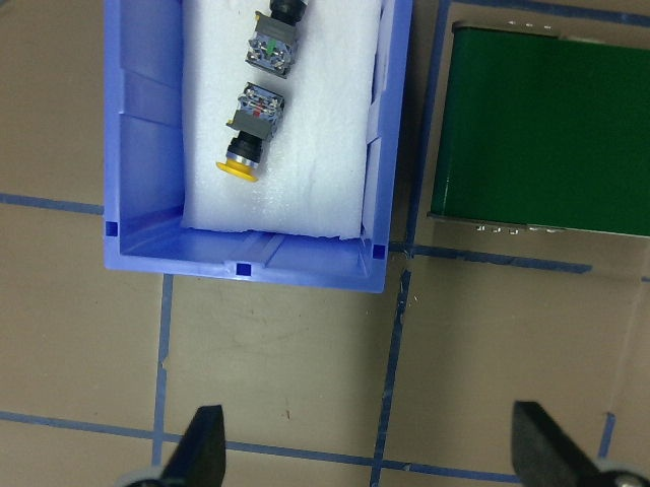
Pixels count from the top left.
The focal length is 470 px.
What does the arm have to do, in the gripper's frame, to bring its fingertips to the bin @ [142, 153]? Say it as you would aloud. Sixteen centimetres to the left, ten centimetres up, twenty-one centimetres forward
